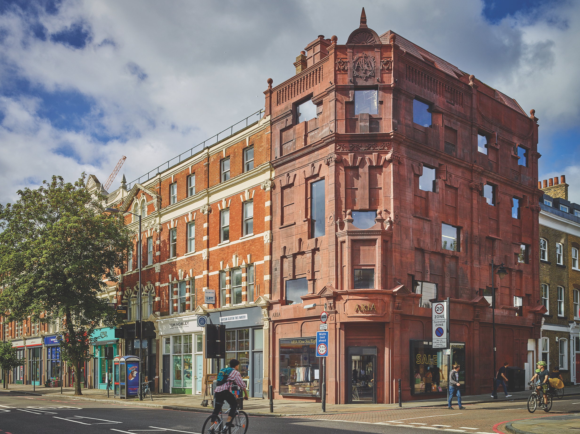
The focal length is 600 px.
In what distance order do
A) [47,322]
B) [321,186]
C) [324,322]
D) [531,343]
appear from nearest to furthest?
1. [324,322]
2. [321,186]
3. [531,343]
4. [47,322]

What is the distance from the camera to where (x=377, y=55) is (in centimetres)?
2936

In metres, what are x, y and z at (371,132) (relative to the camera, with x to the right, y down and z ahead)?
(3.91, -4.05, 28.82)

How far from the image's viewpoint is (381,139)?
28590 mm

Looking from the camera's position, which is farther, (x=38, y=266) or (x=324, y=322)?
(x=38, y=266)

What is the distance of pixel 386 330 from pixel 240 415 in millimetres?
13770

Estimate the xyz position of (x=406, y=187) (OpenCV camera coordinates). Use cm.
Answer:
(563, -141, 2909)

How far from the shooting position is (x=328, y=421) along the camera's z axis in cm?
1967

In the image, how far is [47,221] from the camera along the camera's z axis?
4128cm

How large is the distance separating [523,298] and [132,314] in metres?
27.9

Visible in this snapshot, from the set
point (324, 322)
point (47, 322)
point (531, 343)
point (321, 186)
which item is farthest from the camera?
point (47, 322)

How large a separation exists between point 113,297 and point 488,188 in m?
31.2

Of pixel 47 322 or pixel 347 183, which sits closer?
pixel 347 183

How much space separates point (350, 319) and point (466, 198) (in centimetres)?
1076

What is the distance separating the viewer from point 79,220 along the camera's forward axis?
39.7 m

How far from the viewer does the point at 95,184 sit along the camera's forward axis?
53.7 m

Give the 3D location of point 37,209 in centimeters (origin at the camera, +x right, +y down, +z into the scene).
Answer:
(-1709, -54, 4058)

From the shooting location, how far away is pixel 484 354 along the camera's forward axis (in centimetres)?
3233

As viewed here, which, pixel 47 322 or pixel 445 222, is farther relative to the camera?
pixel 47 322

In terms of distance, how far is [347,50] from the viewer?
29.5 m

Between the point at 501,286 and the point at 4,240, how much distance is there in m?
31.6

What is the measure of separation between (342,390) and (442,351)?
17.4 ft

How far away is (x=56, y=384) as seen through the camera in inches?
2209
